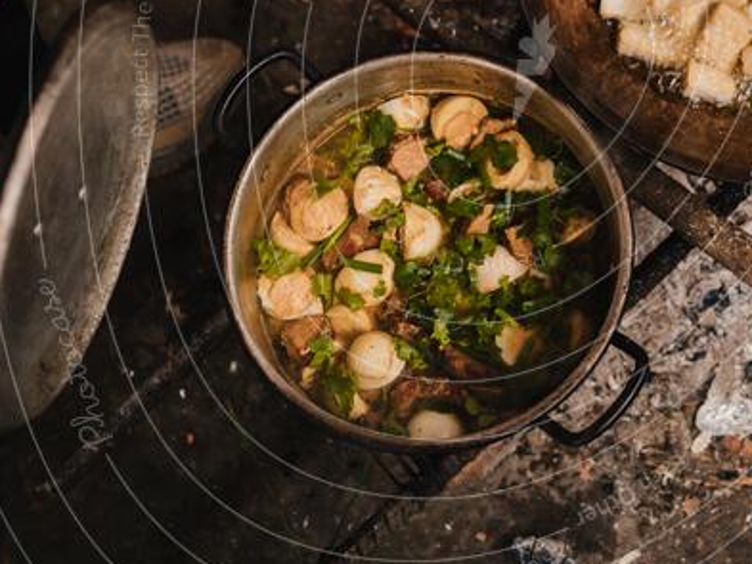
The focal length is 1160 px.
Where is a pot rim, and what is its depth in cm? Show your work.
Location: (555, 392)
Edge pixels: (222, 274), (632, 243)
Apparent size = √((632 − 222)² + (274 − 243)²) = 411 px
Physical size ≈ 27.2 cm
Distance = focal length × physical size ÷ apparent size = 1160 × 27.2 ÷ 411 = 76.8 cm
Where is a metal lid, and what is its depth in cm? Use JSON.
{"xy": [62, 215], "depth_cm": 68.3}
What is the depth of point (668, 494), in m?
0.983
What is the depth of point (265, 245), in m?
0.844
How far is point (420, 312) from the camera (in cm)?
86.2
